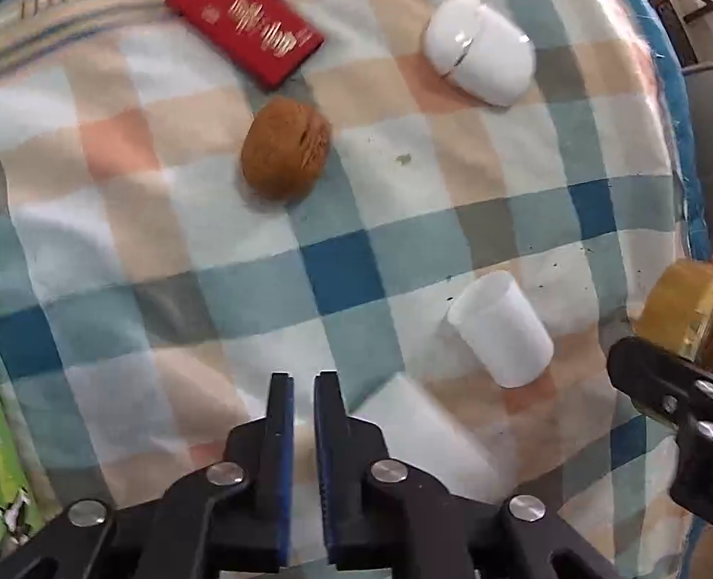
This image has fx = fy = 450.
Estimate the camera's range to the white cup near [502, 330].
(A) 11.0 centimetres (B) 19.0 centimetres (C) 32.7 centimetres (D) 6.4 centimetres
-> B
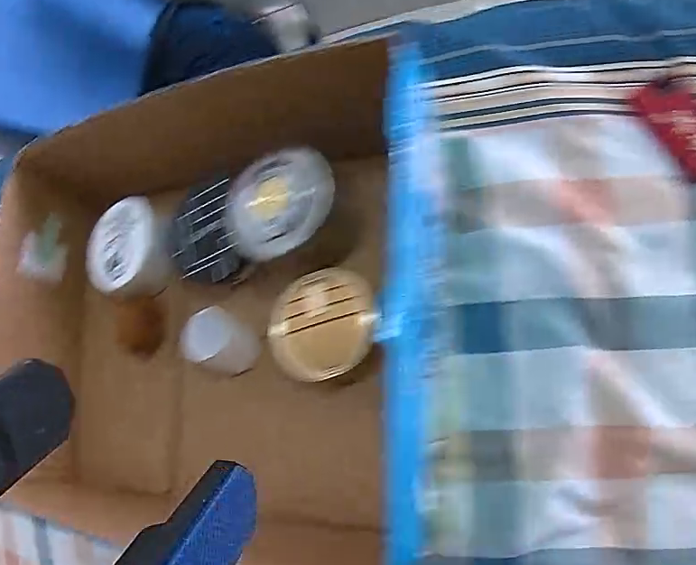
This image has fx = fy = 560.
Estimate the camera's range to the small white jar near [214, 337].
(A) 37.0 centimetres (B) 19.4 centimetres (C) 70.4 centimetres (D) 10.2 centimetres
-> A
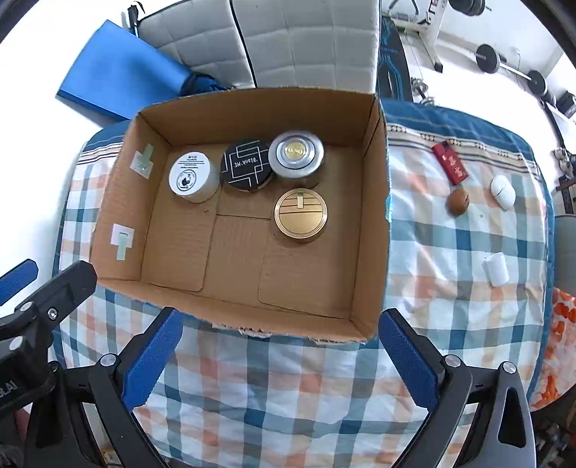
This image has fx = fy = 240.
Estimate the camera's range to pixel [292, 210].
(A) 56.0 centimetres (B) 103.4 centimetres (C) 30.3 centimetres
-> C
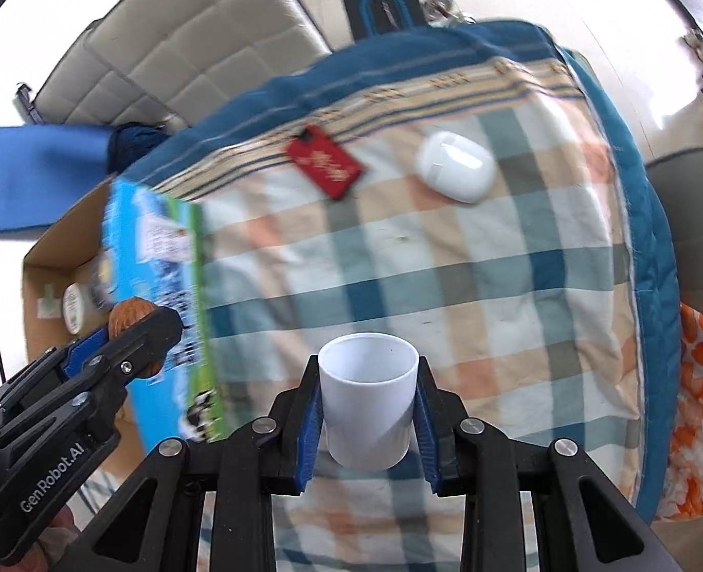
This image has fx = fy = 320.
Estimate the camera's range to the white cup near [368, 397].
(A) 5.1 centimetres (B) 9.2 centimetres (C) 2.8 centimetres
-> B
